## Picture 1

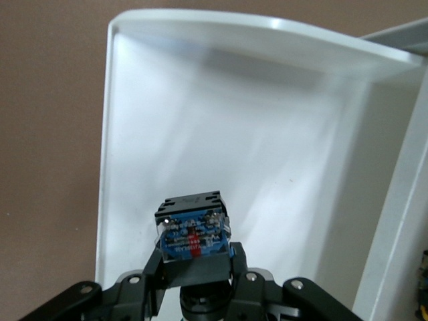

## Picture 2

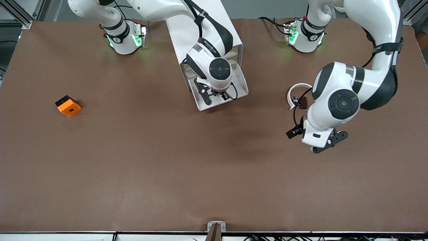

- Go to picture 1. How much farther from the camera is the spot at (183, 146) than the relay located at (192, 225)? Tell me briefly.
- 7.6 cm farther.
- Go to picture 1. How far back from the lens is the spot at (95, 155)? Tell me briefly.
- Estimated at 22.9 cm.
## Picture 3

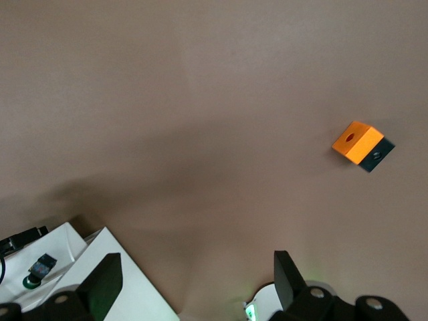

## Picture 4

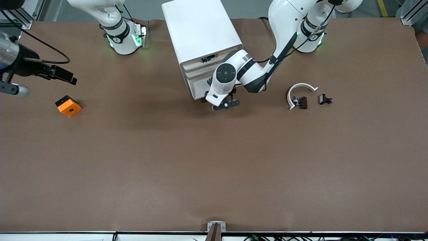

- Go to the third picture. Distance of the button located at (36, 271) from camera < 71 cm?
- Yes
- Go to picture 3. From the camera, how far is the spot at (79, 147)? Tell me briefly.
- Somewhere near 60.8 cm.
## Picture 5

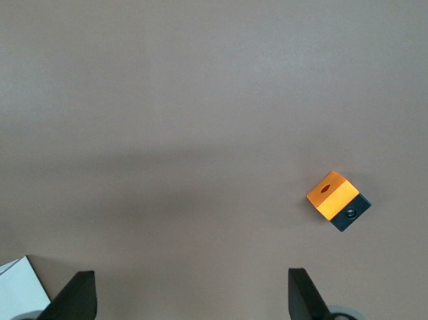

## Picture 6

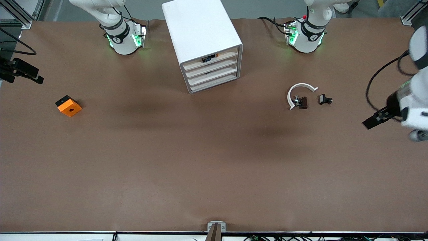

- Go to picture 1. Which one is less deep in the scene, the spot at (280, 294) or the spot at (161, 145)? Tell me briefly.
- It looks like the spot at (280, 294) is nearer.
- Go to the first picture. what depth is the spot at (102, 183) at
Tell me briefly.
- It's roughly 19.7 cm from the lens.
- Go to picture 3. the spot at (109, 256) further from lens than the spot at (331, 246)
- No
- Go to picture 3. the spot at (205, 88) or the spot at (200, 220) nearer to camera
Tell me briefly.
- The closer one is the spot at (205, 88).
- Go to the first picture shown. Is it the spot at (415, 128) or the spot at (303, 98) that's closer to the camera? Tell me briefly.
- The spot at (415, 128) is nearer.
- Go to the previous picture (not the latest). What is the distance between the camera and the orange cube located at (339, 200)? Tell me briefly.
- Around 56.2 cm.
